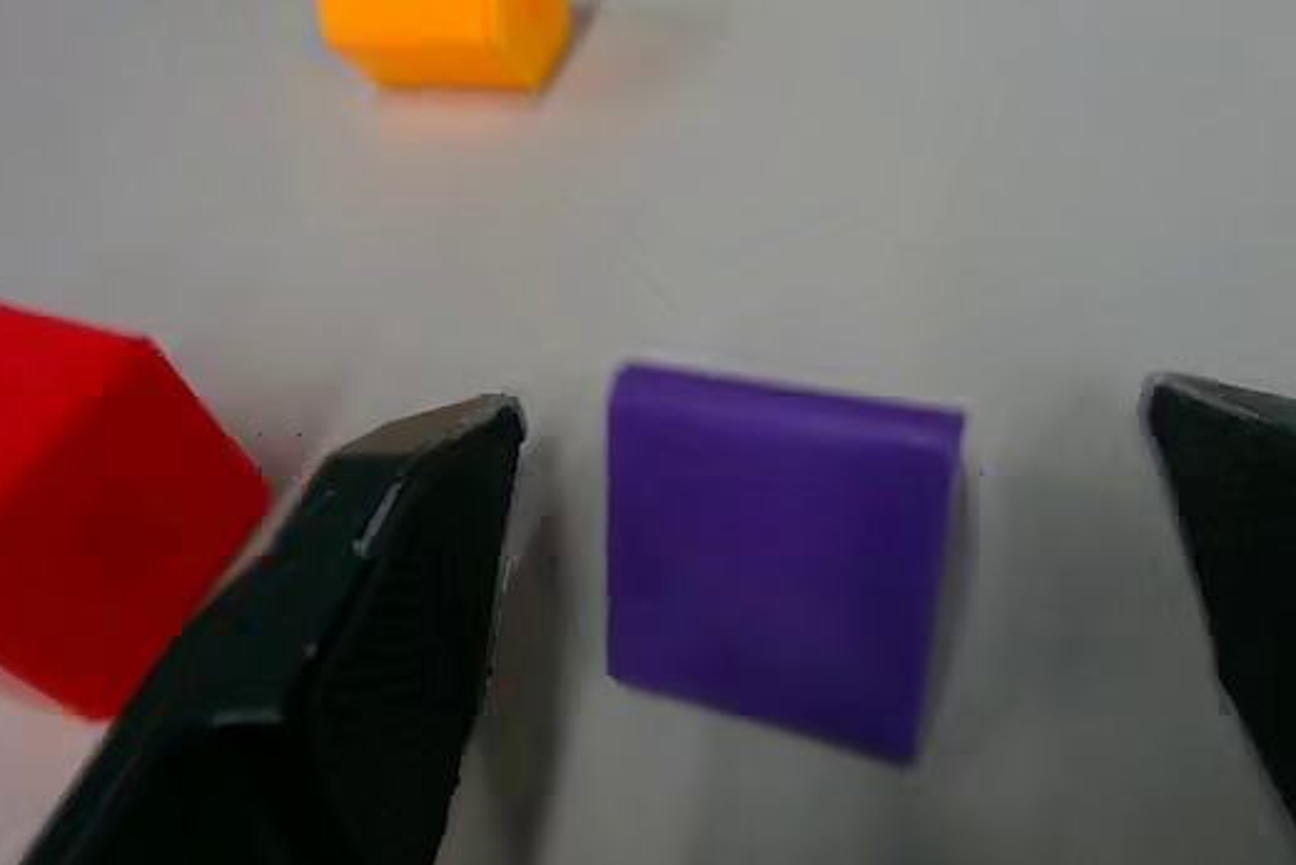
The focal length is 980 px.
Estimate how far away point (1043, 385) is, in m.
0.11
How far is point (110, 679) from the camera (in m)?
0.09
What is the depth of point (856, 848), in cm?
8.3
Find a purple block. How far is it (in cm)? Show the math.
Pixel: (786, 552)
Edges: (607, 539), (945, 589)
Apparent size = sqrt((945 - 607)**2 + (589 - 539)**2) = 342 px
True size ~ 3.0 cm
Distance from the camera = focal length * true size / apparent size = 980 * 3.0 / 342 = 8.6 cm
